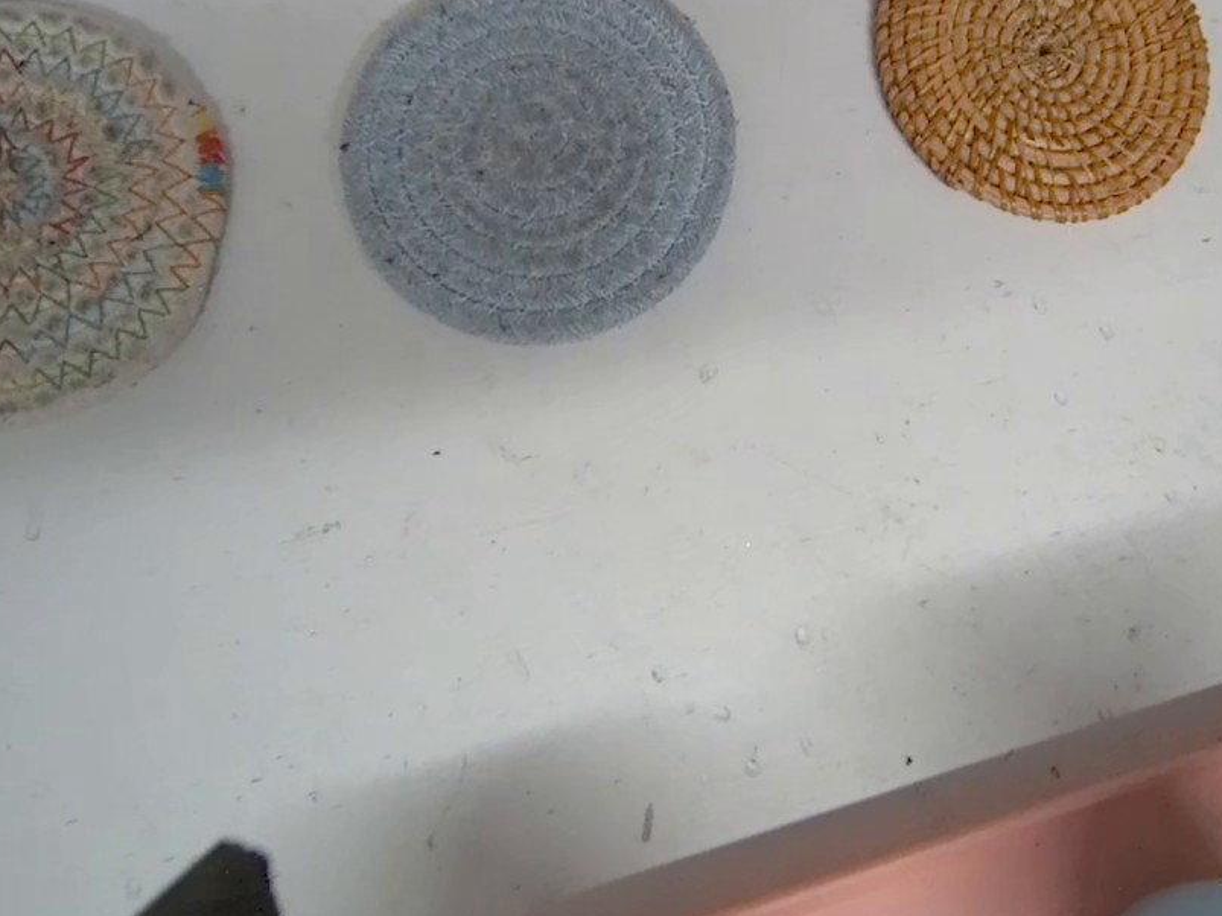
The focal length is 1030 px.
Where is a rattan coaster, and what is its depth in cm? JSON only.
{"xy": [9, 163], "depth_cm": 26.2}
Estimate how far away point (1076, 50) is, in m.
0.318
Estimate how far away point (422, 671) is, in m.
0.254
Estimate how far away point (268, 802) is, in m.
0.243
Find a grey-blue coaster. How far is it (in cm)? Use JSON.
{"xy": [537, 139], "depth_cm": 28.5}
